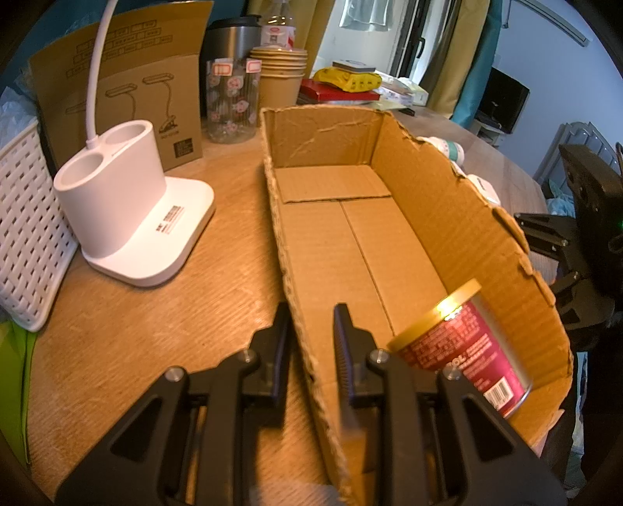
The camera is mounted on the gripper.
How far away does the surface at (x=297, y=234) sit from the point where this was shot? Answer in millimetres. Answer: Around 173 mm
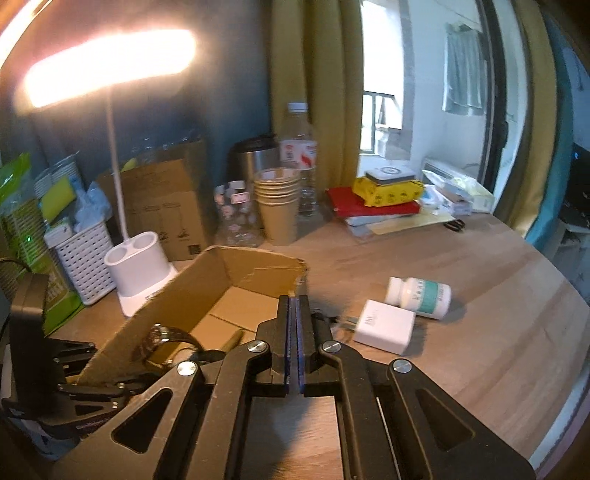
How far away does the surface at (x=201, y=114) sit from the point where this was shot? Answer in millimetres. Answer: Around 329 mm
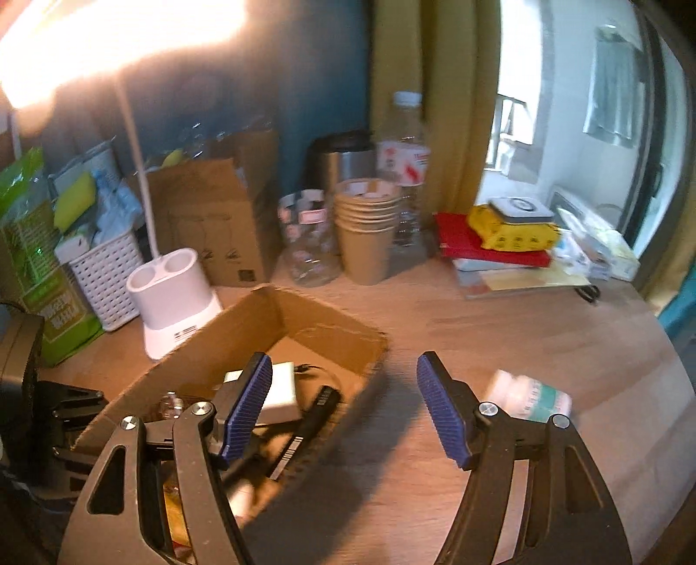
How far away does the surface at (x=328, y=144) sit from the point where this was shot? Answer in millimetres. Answer: Around 296 mm
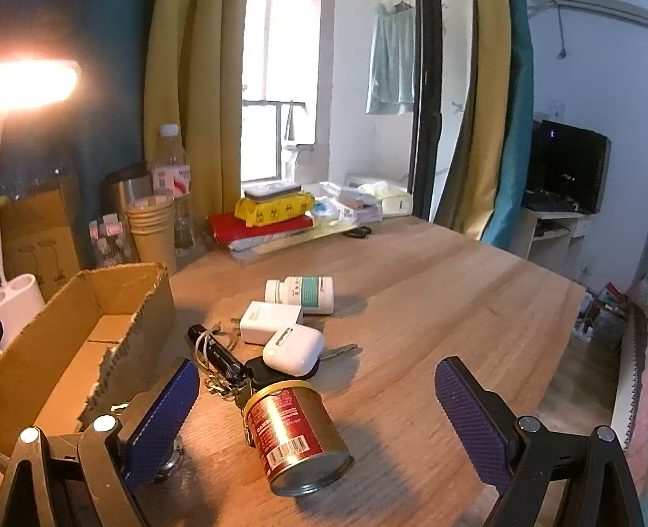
How far away does the surface at (x=440, y=388) sit from the point where this was shot? Answer in millimetres. Answer: Around 105 mm
